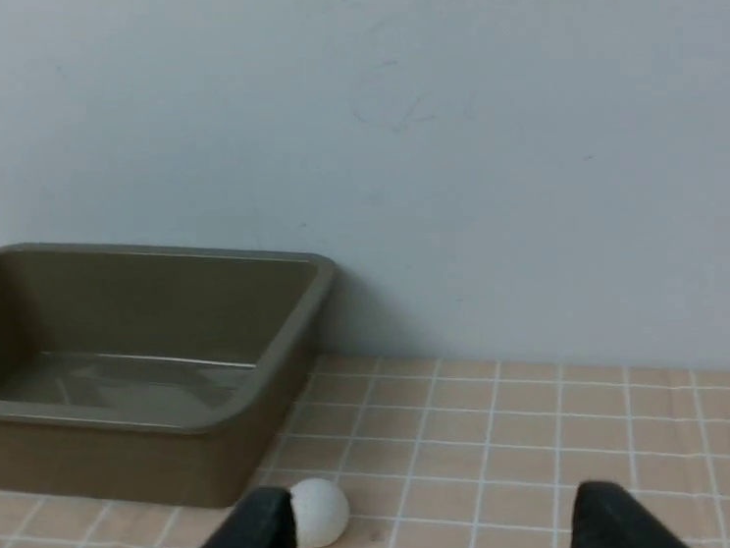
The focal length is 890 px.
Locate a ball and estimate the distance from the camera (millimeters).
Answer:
[319,512], 508 millimeters

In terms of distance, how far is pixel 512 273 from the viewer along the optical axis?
2.164 feet

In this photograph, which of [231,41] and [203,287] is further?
[203,287]

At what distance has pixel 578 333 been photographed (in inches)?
26.33

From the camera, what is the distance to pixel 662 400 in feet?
2.048

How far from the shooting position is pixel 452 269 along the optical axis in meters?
0.670

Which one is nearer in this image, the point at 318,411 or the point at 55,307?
the point at 318,411

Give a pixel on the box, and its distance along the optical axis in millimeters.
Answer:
[71, 459], 557 millimeters

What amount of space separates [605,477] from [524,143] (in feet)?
0.756

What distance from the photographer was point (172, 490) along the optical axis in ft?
1.829

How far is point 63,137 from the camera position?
0.701 metres

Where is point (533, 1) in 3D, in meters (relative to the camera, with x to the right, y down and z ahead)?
(0.106, -0.171, 0.567)

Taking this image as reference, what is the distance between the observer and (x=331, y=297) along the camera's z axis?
27.84 inches

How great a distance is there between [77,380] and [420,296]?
0.283m

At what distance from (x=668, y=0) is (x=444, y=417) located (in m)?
0.310

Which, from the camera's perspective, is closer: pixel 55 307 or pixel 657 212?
pixel 657 212

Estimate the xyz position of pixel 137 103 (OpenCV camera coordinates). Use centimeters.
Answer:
(-16.6, -12.5, 67.1)

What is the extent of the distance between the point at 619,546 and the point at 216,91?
0.595 m

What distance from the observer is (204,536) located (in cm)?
54.4
